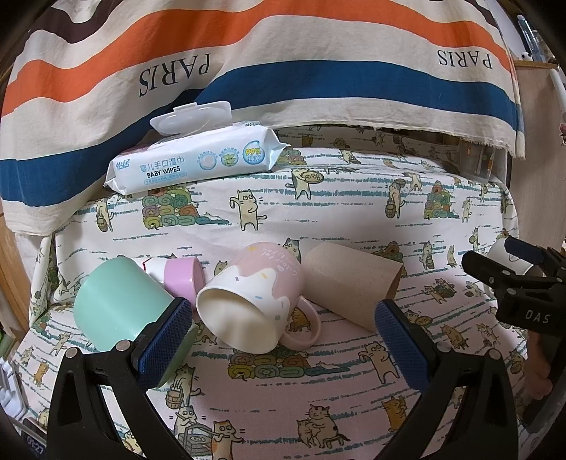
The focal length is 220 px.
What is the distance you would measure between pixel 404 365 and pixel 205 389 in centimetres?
16.3

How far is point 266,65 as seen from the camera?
0.737 ft

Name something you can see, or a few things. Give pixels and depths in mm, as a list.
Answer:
- pink-and-cream ceramic mug [253, 301]: 155 mm
- mint green plastic cup [119, 304]: 124 mm
- tan cardboard cup [352, 287]: 202 mm

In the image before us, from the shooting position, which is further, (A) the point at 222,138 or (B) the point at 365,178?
(B) the point at 365,178

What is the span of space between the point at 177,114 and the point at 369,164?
28.5 cm

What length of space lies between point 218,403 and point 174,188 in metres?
0.23

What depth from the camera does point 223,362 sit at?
6.93 inches

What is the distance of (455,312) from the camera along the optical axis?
8.03 inches

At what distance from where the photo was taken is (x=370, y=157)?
33.8 cm

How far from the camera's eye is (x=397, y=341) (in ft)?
0.25

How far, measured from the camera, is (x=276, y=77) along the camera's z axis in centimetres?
24.2

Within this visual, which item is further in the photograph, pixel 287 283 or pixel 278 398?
pixel 287 283

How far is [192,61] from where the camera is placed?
0.656 feet

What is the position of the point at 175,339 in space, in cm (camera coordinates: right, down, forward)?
(-4.9, 4.8, 8.4)

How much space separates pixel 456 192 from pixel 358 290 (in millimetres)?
274

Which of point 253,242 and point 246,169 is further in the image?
point 253,242

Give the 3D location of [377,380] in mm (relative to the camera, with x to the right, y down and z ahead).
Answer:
(86, 128, 149)

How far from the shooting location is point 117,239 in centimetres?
23.2
